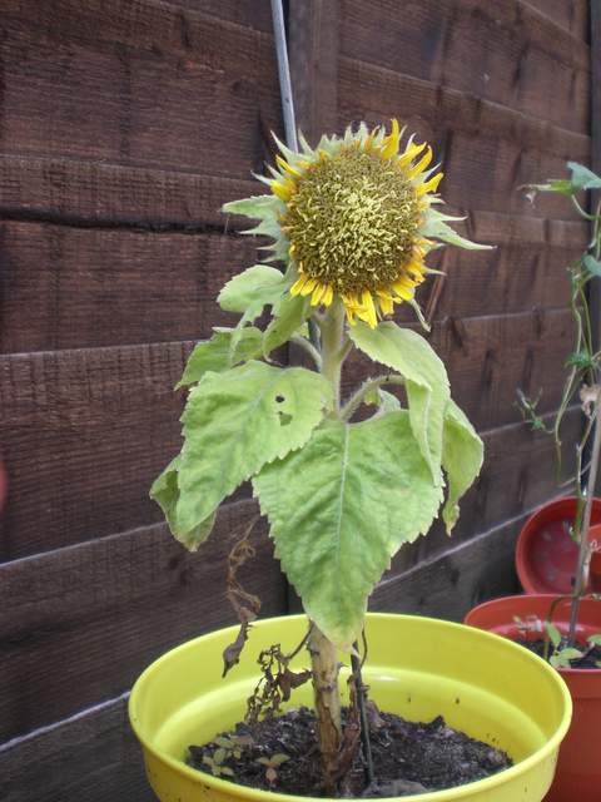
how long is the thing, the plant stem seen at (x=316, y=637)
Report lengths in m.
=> 0.342 m end to end.
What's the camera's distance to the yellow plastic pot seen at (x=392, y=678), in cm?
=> Close to 118.3 cm.
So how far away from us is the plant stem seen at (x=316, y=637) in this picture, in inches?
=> 40.7 in, roughly.
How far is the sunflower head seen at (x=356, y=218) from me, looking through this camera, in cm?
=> That's 91.9 cm.
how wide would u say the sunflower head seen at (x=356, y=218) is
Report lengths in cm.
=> The sunflower head seen at (x=356, y=218): about 11.7 cm.
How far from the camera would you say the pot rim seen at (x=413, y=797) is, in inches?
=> Maybe 36.0 in.
